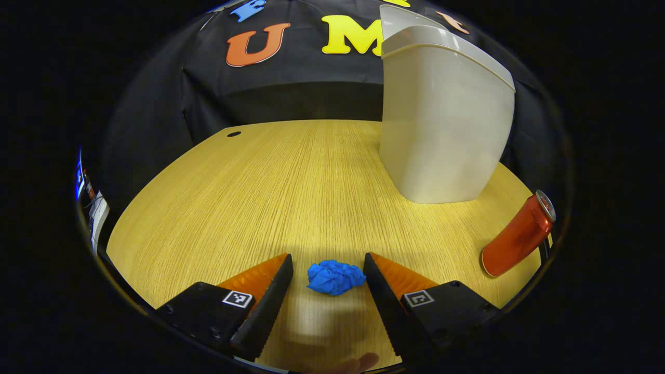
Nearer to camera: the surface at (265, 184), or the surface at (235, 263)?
The surface at (235, 263).
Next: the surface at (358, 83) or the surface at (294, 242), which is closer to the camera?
The surface at (294, 242).
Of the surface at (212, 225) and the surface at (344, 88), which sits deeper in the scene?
The surface at (344, 88).
